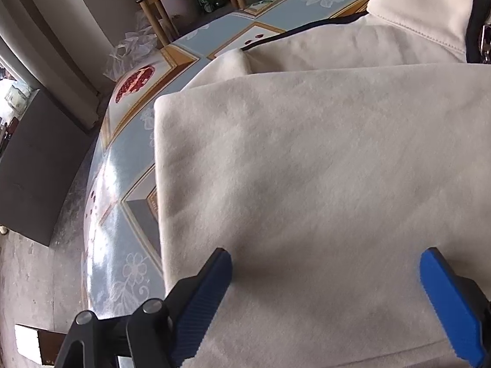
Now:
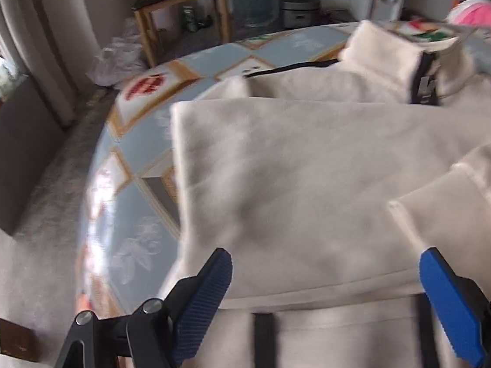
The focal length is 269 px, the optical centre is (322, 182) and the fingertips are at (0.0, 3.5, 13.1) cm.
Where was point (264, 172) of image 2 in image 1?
[269, 184]
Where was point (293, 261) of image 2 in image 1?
[312, 325]
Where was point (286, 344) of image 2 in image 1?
out of view
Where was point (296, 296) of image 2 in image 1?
out of view
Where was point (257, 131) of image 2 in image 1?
[259, 121]
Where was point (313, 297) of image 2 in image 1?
out of view
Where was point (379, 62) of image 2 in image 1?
[419, 9]
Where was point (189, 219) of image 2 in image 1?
[169, 267]
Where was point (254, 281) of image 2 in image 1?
[257, 355]
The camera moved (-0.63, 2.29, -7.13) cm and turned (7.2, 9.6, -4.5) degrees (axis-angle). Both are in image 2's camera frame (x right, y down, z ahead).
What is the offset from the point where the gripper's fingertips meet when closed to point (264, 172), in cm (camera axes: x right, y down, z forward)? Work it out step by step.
In image 1: (269, 184)
Lens distortion: small
Corrected for the turn = (269, 184) rotated by (-7.2, -9.6, 4.5) degrees = (218, 213)
Parallax in x = 218 − 264 = -46 px
Pixels from centre = 218 − 322 = -104 px
Depth = (focal length × move right − pixels from centre × move ahead) ÷ parallax = (269 × (-0.63) − (-104) × (-7.13)) ÷ (-46) = (-169.47 − 741.52) ÷ (-46) = -910.99 ÷ (-46) = 19.8 cm
Right of the camera = (x − centre x) × depth ÷ focal length = (264 − 322) × 19.8 ÷ 269 = -4.3 cm
Down from the camera = (y − centre y) × depth ÷ focal length = (172 − 182) × 19.8 ÷ 269 = -0.7 cm
Offset = (right, down, depth) − fingertips = (-4.3, -0.7, 19.8) − (0.0, 3.5, 13.1) = (-4.3, -4.2, 6.7) cm
Would the fingertips close on that exact spot? no
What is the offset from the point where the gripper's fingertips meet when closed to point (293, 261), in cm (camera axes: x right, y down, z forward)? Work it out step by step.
In image 1: (312, 325)
Lens distortion: too large to triangulate
Depth by eye ≈ 15.2 cm
Right of the camera = (x − centre x) × depth ÷ focal length = (293 − 322) × 15.2 ÷ 269 = -1.6 cm
Down from the camera = (y − centre y) × depth ÷ focal length = (261 − 182) × 15.2 ÷ 269 = 4.5 cm
Offset = (right, down, depth) − fingertips = (-1.6, 4.5, 15.2) − (0.0, 3.5, 13.1) = (-1.6, 1.0, 2.1) cm
Would the fingertips close on that exact spot? no
